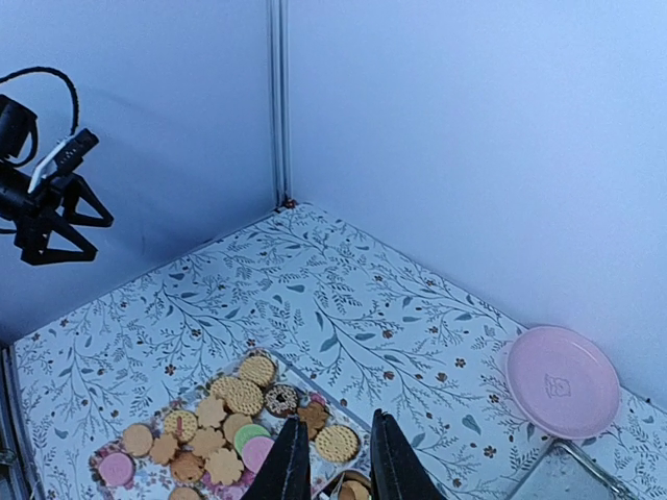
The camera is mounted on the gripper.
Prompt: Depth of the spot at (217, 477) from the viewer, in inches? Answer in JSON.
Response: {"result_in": 12.4}

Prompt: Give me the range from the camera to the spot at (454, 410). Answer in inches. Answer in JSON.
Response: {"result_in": 16.1}

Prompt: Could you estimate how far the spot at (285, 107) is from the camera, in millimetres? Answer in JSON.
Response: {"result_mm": 734}

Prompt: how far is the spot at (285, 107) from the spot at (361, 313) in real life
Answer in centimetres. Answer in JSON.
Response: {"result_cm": 47.3}

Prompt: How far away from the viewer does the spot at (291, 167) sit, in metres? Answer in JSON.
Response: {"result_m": 0.822}

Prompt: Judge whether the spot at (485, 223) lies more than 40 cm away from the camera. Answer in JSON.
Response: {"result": true}

